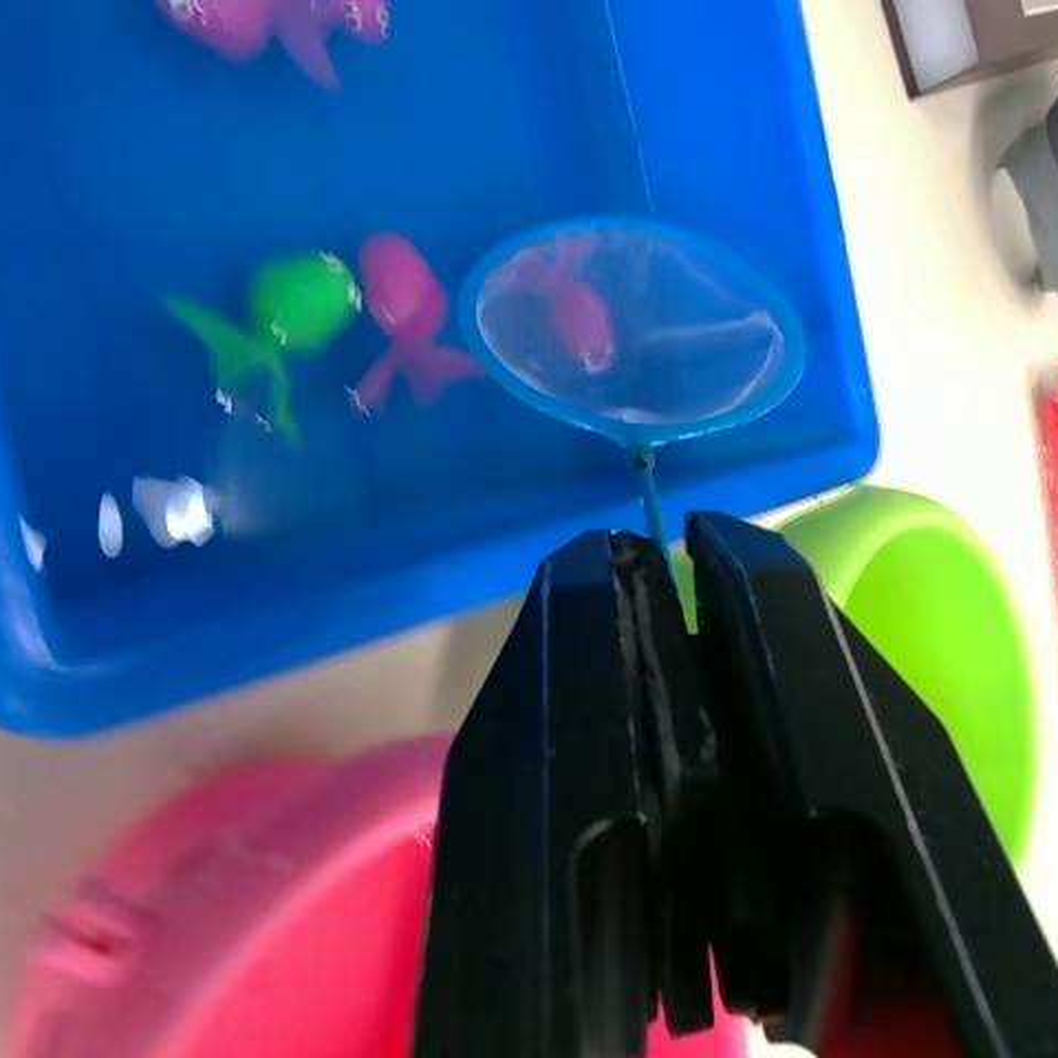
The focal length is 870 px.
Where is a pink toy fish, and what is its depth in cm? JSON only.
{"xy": [406, 298], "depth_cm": 19.8}
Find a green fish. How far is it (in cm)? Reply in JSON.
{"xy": [305, 298], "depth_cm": 17.9}
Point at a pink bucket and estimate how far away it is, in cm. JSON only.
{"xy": [250, 924], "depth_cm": 11.0}
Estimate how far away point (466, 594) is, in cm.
16.4
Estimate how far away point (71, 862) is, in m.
0.15
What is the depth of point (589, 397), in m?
0.18
